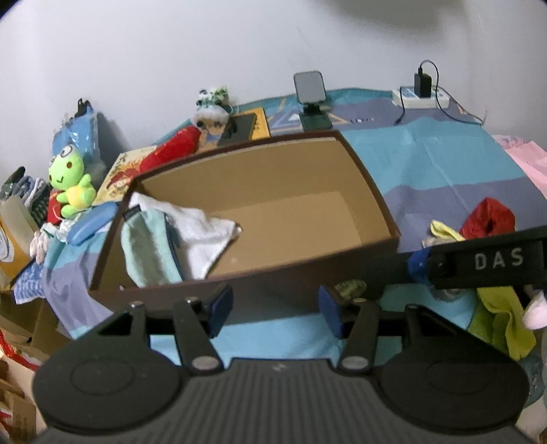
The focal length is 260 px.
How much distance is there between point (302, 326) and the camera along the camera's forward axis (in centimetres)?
26.4

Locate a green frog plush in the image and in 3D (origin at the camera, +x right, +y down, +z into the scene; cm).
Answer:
[70,181], at (-53.6, -11.3, 47.2)

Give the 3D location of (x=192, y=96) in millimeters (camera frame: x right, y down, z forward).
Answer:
(-248, -361, 612)

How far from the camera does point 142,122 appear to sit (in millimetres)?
642

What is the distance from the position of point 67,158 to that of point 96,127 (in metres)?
0.142

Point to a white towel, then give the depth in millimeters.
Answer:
[205, 236], 326 millimeters

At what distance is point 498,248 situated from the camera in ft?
0.378

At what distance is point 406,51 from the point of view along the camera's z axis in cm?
52.0

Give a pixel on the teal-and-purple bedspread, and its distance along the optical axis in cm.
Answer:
(441, 164), 40.3 cm

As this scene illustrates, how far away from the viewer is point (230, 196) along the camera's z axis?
389mm

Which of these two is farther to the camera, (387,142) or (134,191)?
(387,142)

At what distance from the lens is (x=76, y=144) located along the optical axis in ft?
1.727

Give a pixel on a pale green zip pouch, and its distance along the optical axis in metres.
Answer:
(150, 246), 0.289 metres

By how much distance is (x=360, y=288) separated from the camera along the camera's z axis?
23.3 centimetres

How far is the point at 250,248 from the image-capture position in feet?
1.140

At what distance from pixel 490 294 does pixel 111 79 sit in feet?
3.043

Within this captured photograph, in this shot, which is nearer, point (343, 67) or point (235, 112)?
point (343, 67)

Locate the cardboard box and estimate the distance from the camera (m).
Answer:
(373, 191), 0.237 m

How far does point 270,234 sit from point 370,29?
1.942 feet

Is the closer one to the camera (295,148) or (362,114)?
(295,148)

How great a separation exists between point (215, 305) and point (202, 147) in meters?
0.530

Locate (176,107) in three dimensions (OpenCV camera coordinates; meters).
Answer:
(-0.301, -0.341, 0.628)
